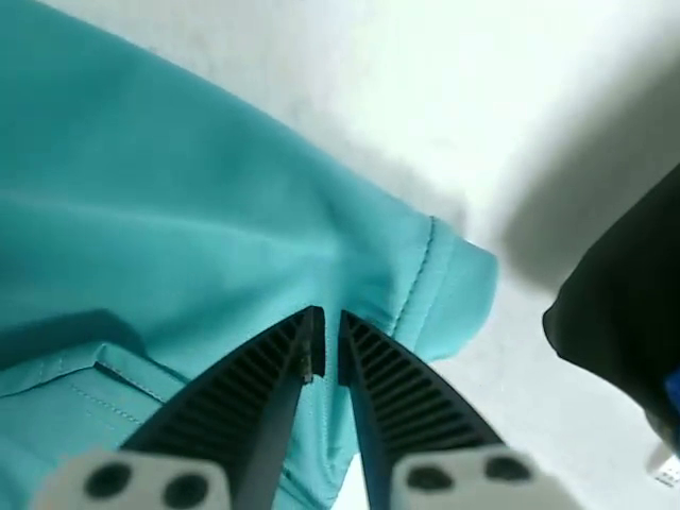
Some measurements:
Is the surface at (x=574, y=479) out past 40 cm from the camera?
no
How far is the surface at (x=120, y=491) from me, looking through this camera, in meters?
Maybe 0.070 m.
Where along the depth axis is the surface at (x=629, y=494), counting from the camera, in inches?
It's 8.1 in away.
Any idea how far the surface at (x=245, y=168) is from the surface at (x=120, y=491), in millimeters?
I get 105 mm.
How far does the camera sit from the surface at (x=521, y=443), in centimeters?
Somewhere near 19.8 cm.
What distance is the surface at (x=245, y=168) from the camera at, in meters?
Its depth is about 0.155 m.
